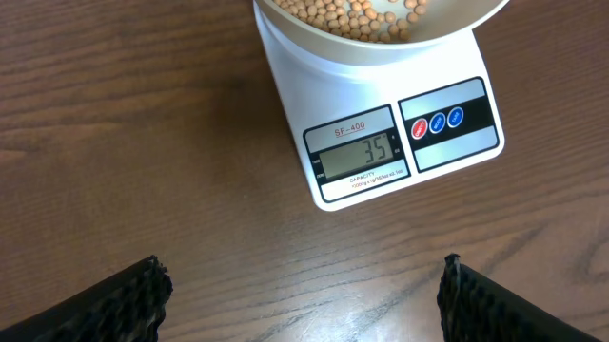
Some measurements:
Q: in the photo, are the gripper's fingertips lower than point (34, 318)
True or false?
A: false
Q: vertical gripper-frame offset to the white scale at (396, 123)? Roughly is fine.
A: up by 5 mm
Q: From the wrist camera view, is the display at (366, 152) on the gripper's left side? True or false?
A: false
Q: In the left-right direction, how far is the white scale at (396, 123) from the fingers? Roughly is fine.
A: right by 65 mm
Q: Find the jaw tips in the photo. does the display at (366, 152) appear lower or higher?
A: higher
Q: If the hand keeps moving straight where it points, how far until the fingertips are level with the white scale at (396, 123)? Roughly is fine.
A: 146 mm
